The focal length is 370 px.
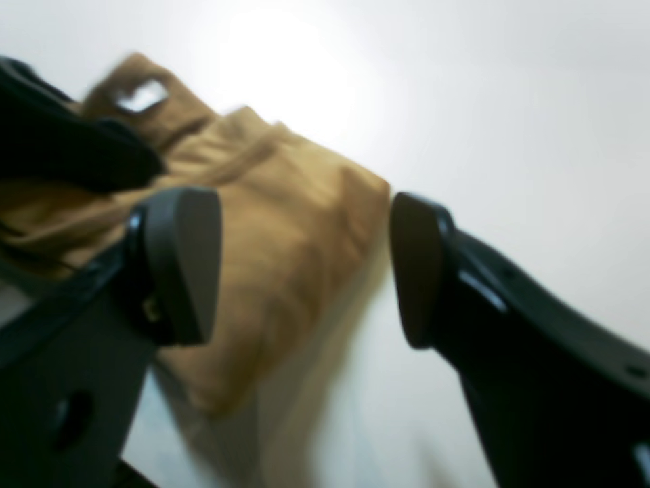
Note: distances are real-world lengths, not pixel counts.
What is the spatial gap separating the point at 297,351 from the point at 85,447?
0.475 feet

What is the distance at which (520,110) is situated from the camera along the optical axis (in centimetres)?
22.3

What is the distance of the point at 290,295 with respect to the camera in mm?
192

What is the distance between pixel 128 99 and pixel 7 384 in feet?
0.767

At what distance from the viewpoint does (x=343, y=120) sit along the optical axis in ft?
0.750

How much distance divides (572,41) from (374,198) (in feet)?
0.514

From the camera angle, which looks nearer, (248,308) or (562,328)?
(562,328)

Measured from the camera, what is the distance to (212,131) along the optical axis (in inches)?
8.94

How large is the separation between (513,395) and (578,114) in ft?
0.708

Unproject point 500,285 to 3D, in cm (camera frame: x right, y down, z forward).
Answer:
(3.3, 0.8, 7.1)

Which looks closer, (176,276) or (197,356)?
(176,276)

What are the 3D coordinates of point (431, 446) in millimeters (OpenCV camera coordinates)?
(54, 104, 192)

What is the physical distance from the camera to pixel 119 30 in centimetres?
25.2

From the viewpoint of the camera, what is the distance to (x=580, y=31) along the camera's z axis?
0.231 metres

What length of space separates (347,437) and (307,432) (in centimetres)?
2.2

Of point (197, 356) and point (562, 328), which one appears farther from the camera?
point (197, 356)

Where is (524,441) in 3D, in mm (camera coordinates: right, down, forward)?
(34, 34, 66)

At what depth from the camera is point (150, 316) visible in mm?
84

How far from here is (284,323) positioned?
192mm

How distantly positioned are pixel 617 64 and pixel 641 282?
12.8cm

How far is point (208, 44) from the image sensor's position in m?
0.245
